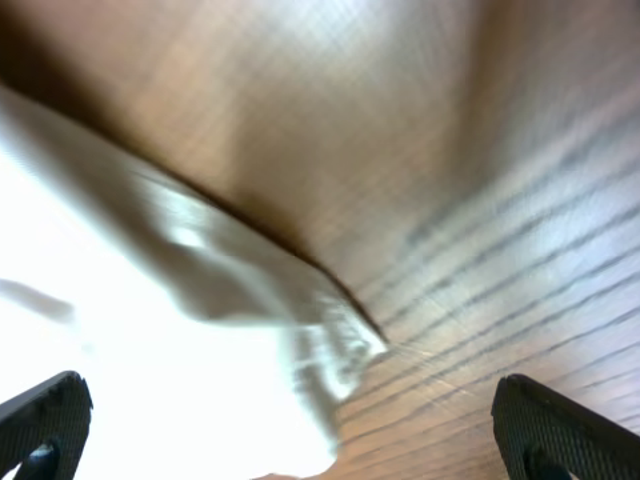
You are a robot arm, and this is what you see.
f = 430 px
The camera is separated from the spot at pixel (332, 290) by 14.8 cm.
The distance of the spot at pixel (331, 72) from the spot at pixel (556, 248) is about 8.0 cm.
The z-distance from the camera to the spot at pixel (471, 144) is 11.5 cm.
